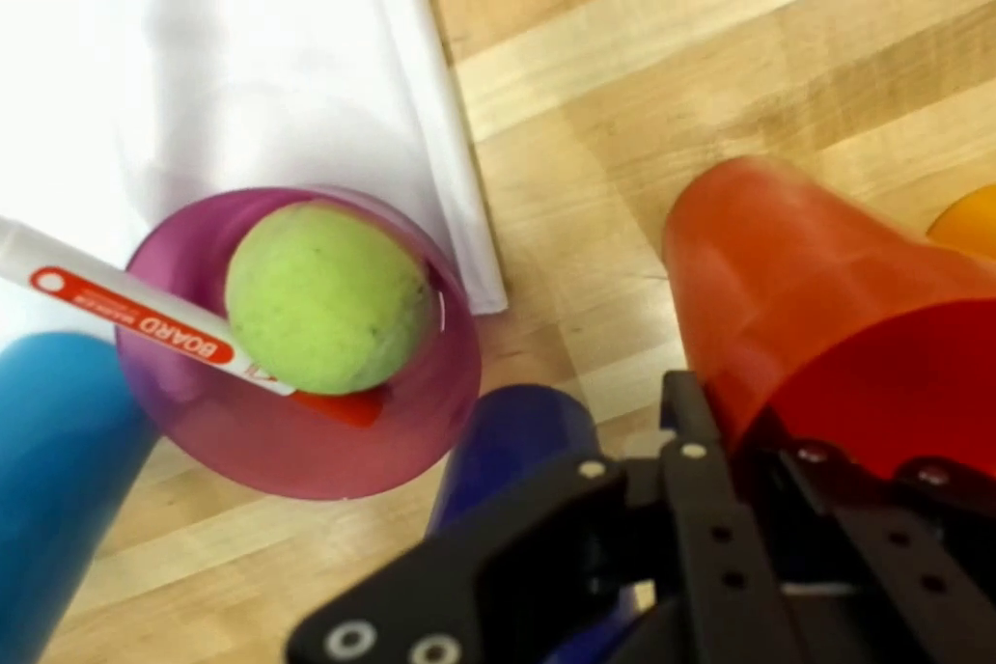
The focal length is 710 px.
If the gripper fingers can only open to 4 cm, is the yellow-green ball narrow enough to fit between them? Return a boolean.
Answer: false
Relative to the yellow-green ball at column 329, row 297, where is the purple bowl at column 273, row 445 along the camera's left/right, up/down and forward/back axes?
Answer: left 4.4 cm, down 5.2 cm, forward 6.3 cm
